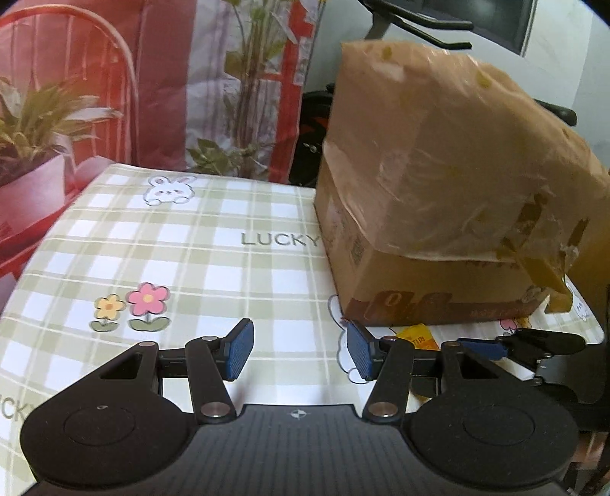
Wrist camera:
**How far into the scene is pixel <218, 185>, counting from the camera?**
Depth: 385mm.

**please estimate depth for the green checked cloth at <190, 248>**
285mm.

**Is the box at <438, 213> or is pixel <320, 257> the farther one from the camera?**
Pixel <320, 257>, by depth.

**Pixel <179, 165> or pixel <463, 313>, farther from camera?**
Pixel <179, 165> is further away.

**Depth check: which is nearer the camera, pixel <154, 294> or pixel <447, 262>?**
pixel <447, 262>

